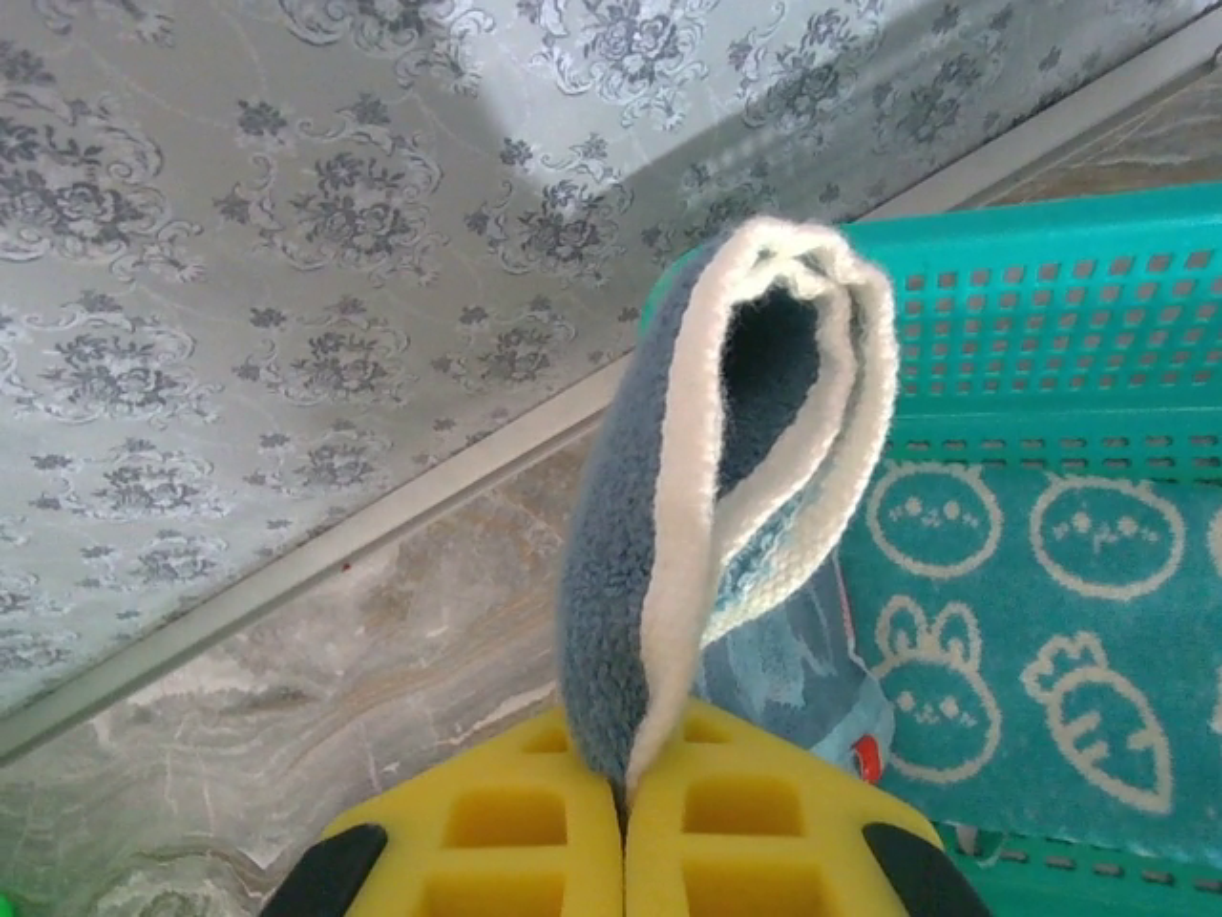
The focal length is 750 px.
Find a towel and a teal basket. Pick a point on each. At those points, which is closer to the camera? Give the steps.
Towel: pixel (684, 574), depth ≈ 7.1 cm
Teal basket: pixel (1058, 325), depth ≈ 27.2 cm
Comparison: 7.1 < 27.2
Closer to the camera: towel
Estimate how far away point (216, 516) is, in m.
0.39
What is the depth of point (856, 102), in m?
0.32
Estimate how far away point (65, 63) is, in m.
0.19
